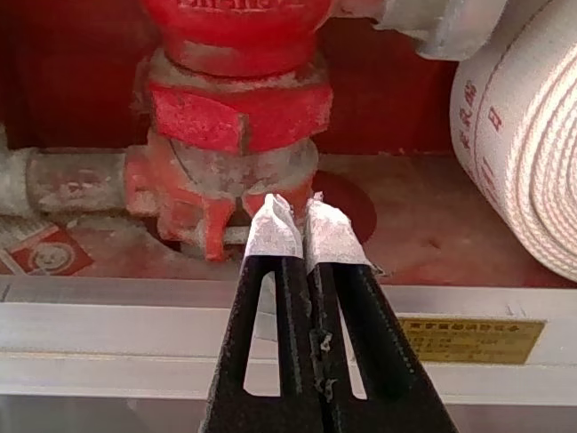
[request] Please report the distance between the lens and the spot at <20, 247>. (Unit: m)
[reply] around 0.321 meters
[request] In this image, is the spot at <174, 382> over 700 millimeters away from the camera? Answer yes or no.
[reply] no
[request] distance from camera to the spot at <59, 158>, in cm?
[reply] around 31.9 centimeters
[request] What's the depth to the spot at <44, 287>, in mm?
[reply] around 278 millimeters
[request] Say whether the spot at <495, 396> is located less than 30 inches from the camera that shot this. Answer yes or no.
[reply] yes
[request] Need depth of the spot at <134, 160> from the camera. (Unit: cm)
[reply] around 31.4 centimeters
